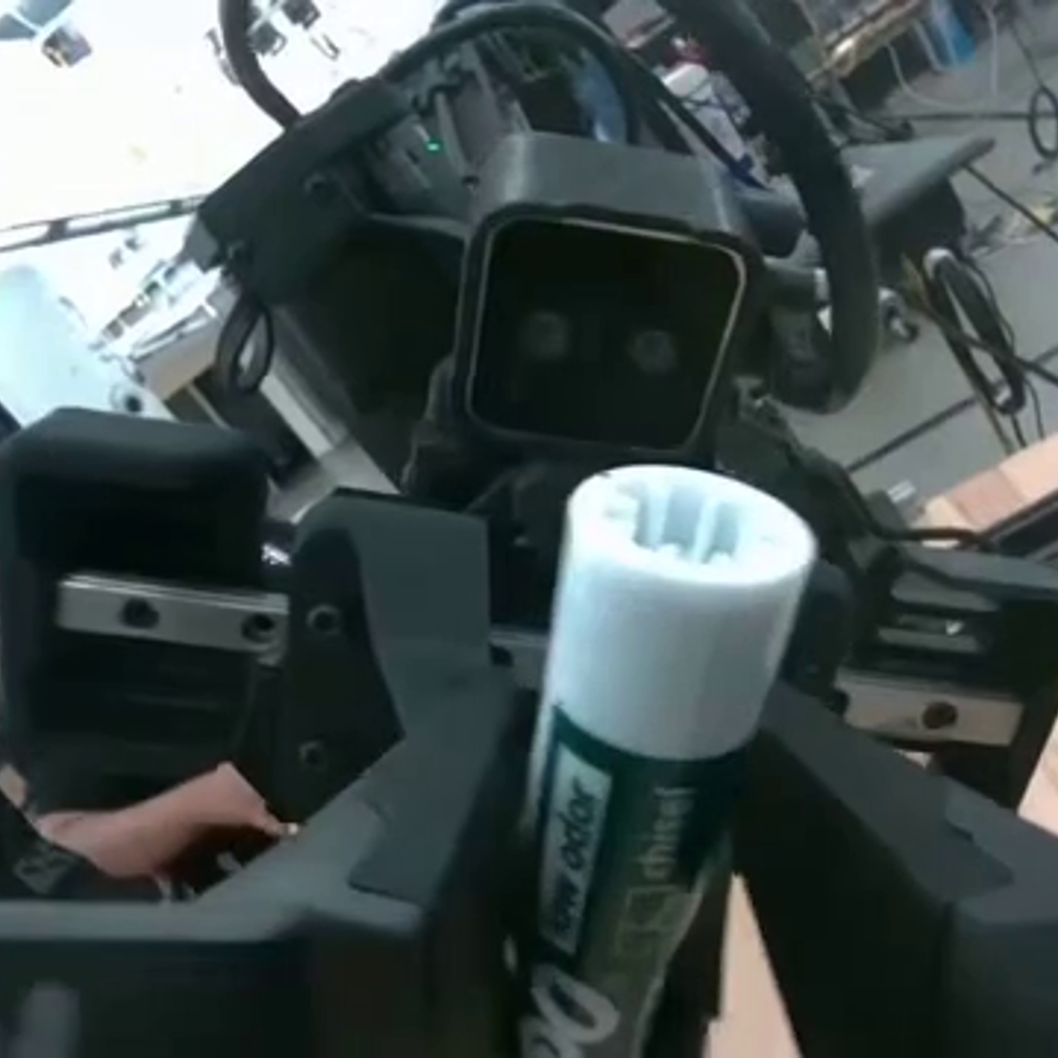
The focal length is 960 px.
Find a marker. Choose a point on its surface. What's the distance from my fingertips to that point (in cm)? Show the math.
Where the fingertips would meet: pixel (618, 697), depth ≈ 10.9 cm
Marker: pixel (709, 571), depth ≈ 6.9 cm
Forward = object depth - fingertip depth = 6.9 - 10.9 = -4.0 cm
Right of the fingertips ≈ 0.3 cm
Down from the fingertips ≈ -1.6 cm
Distance = √(forward² + right² + down²) = √((-4.0)² + 0.3² + (-1.6)²) = 4.3 cm
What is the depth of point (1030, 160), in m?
3.561
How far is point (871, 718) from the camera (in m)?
0.171
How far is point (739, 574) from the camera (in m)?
0.070
